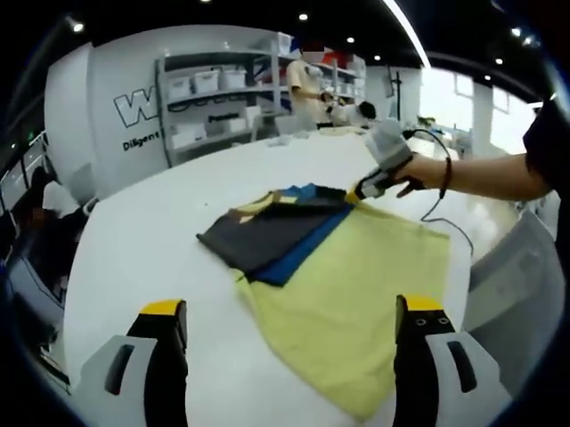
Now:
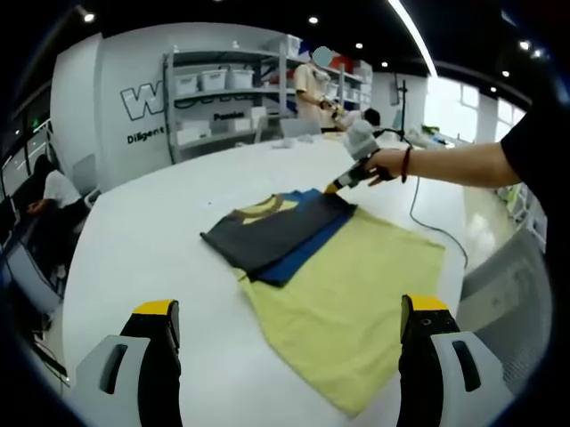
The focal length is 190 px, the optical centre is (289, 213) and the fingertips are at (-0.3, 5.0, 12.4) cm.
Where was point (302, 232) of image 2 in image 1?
[301, 228]
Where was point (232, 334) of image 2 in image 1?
[232, 337]
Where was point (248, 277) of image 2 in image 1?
[245, 277]
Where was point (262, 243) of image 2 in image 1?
[260, 241]
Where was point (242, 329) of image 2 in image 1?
[242, 331]
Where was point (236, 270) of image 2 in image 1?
[234, 271]
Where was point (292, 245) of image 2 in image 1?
[291, 242]
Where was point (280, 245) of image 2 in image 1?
[278, 242]
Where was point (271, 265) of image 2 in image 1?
[270, 264]
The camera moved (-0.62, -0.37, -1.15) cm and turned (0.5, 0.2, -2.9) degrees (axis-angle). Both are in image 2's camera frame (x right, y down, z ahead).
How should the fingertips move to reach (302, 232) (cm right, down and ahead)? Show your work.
Same point in image 1: (301, 228)
Lens distortion: small
With the camera's turn undone = (301, 228) rotated by (-0.5, -0.2, 2.9) degrees = (300, 230)
Disparity in x = 300 - 302 = -2 px, too small to triangulate
Depth by eye ≈ 36.4 cm
Right of the camera ≈ 2.6 cm
Down from the camera ≈ 3.8 cm
From the fingertips = (right, down, depth) - fingertips = (2.6, 3.8, 36.4) - (-0.3, 5.0, 12.4) = (2.9, -1.2, 24.0) cm
Between the fingers? no
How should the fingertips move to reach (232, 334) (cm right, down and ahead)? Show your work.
Same point in image 1: (232, 337)
Lens distortion: too large to triangulate
Depth by eye ≈ 19.5 cm
Right of the camera ≈ -7.1 cm
Down from the camera ≈ 15.2 cm
From the fingertips = (right, down, depth) - fingertips = (-7.1, 15.2, 19.5) - (-0.3, 5.0, 12.4) = (-6.8, 10.2, 7.1) cm
Between the fingers? no
